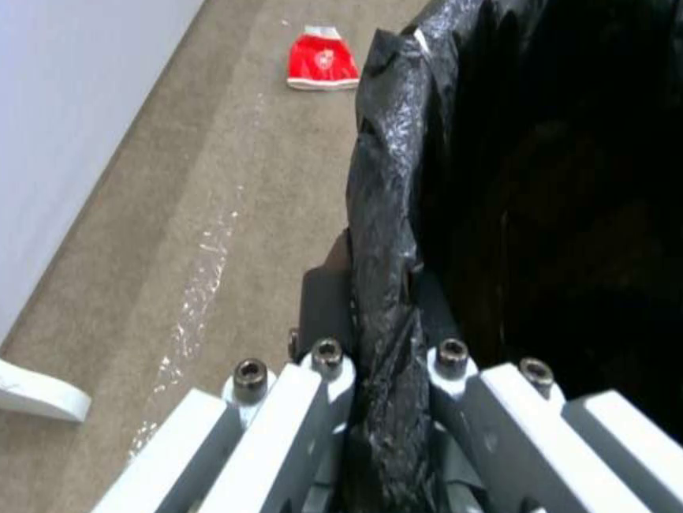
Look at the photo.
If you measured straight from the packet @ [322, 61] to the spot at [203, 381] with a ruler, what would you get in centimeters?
59.2
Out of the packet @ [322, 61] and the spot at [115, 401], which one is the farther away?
packet @ [322, 61]
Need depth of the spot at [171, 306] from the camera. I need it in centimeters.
58.8
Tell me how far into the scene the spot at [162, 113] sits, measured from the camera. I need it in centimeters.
79.4
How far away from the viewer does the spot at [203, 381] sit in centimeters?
53.8
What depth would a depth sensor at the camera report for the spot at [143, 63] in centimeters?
75.8
